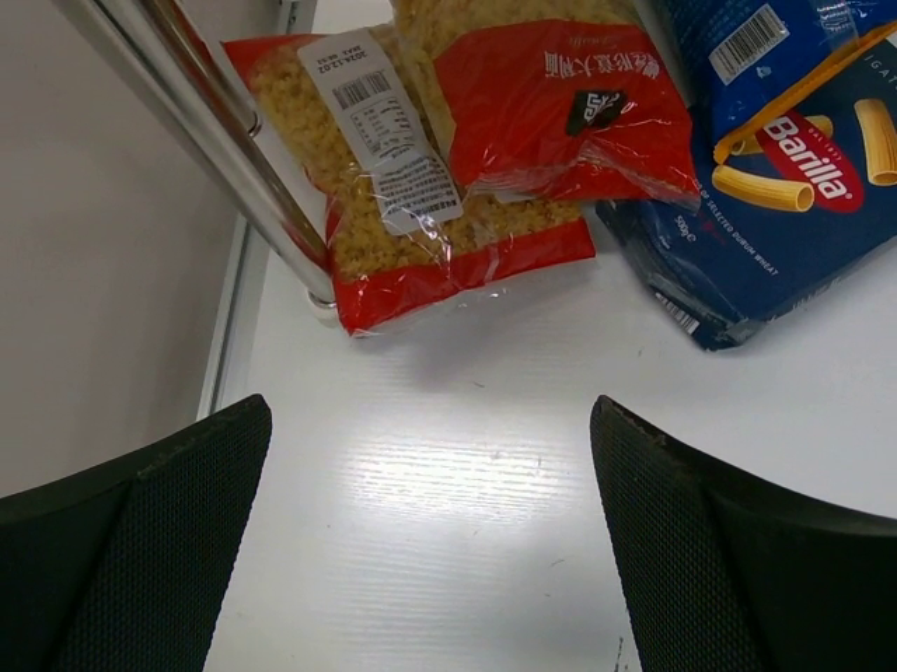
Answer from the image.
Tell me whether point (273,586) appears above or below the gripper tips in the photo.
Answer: below
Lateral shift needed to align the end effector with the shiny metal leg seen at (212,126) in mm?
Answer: left 83
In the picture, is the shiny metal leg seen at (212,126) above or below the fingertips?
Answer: above
